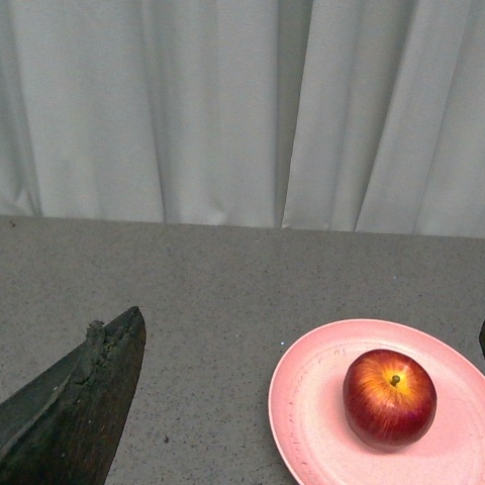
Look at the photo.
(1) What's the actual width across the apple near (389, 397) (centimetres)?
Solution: 7.9 centimetres
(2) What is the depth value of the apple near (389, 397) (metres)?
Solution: 0.334 metres
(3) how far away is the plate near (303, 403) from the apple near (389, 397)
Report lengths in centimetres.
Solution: 9.8 centimetres
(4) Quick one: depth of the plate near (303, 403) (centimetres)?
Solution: 39.9 centimetres
